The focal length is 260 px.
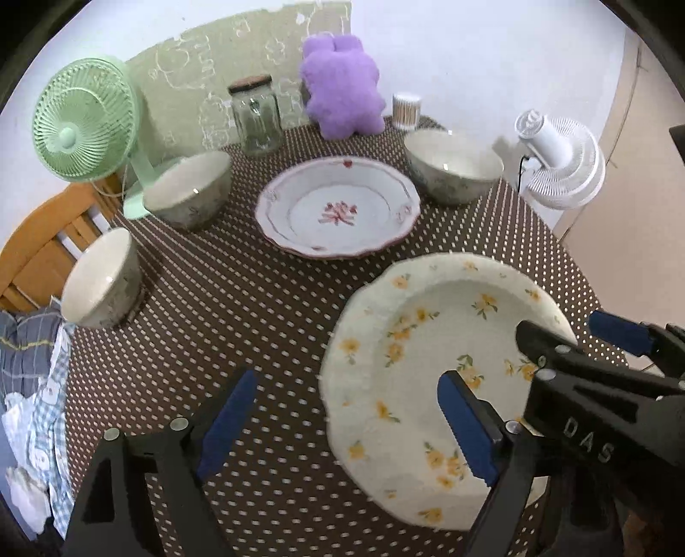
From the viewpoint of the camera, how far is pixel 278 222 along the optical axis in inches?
10.31

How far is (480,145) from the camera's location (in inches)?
10.63

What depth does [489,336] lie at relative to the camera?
189 mm

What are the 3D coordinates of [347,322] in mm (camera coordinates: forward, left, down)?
(179, -2, 17)

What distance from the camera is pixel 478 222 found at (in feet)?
0.936

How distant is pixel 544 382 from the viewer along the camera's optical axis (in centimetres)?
6.6

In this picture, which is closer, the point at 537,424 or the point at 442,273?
the point at 537,424

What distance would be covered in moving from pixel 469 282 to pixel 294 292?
0.501 ft

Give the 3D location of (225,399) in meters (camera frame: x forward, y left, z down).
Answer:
(0.083, 0.043, 0.036)

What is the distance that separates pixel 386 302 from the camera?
184 mm

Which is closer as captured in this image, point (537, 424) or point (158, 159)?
point (537, 424)

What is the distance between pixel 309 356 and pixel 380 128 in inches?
16.27

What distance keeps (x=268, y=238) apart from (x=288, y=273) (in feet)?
0.131

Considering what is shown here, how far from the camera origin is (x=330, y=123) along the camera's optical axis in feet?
1.220

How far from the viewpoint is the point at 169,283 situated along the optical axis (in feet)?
0.836

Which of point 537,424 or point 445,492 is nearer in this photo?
point 537,424

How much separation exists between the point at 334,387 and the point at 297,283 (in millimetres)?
120

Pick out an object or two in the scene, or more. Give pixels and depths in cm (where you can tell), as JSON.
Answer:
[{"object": "cork lid", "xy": [250, 83], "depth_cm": 27.2}, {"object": "brown white-dotted desk", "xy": [240, 309], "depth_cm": 23.3}, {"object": "purple plush toy", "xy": [343, 88], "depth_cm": 33.1}, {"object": "smaller patterned bowl", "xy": [189, 189], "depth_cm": 29.4}, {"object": "green desk fan", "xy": [86, 127]}, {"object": "large grey-green ceramic bowl", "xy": [454, 165], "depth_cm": 29.7}]
